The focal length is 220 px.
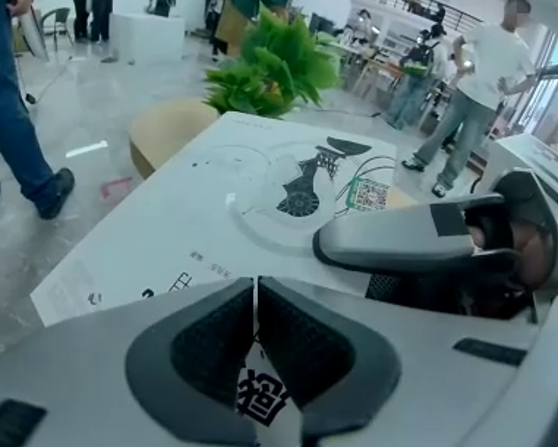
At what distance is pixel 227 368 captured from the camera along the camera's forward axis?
3.72 inches

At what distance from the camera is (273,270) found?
11.7 cm

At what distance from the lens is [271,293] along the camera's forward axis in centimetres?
10.2

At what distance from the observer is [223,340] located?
0.090 meters

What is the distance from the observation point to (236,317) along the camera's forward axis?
3.89 inches

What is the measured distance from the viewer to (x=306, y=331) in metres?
0.082

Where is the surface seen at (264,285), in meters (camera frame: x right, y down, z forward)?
(-0.007, 0.029, 0.106)

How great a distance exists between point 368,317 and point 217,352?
0.059 metres

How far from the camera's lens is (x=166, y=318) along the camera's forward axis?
71 millimetres

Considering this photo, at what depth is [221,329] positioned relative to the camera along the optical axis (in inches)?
3.48

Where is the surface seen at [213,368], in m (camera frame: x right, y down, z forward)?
(-0.025, 0.059, 0.084)

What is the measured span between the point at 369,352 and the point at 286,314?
41mm

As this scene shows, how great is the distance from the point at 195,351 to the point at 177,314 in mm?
14

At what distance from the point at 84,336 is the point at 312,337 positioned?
0.074 m

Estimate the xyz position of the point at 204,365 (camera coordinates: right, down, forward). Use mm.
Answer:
(-26, 54, 78)

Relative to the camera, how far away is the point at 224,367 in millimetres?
93
